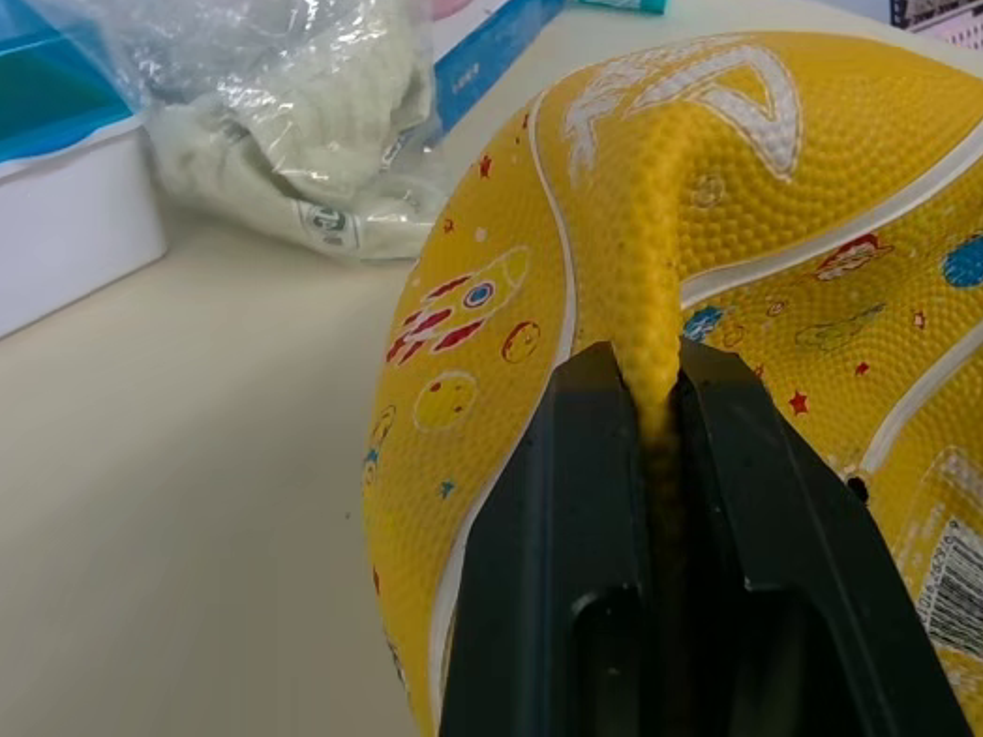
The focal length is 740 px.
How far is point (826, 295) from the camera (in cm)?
13.0
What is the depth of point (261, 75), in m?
0.266
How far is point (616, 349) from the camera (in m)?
0.083
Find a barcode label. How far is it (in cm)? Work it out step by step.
Position in the image: (968, 567)
Opposite edges: (946, 646), (982, 539)
Size in the image = √((982 − 946)² + (646 − 539)²) = 113 px
Physical size ≈ 2.2 cm
Distance from the camera = focal length × physical size ÷ size in the image = 740 × 2.2 ÷ 113 = 14.4 cm
